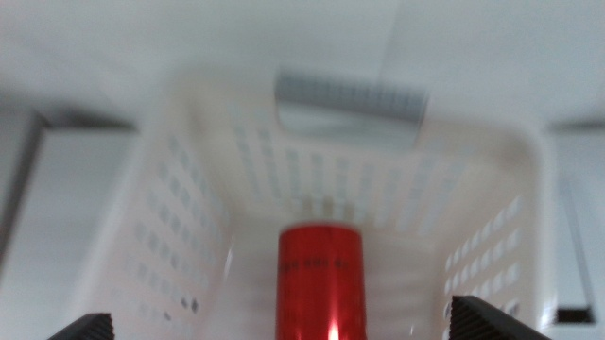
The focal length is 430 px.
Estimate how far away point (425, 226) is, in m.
0.31
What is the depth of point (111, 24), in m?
0.26
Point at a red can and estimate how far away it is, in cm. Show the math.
Location: (319, 269)
Edges: (278, 280), (363, 280)
Span in the image = 363 - 278 = 85 px
Real span ≈ 5.8 cm
Distance = focal length · real span / span in the image = 430 · 5.8 / 85 = 29.3 cm
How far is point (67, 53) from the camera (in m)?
0.29
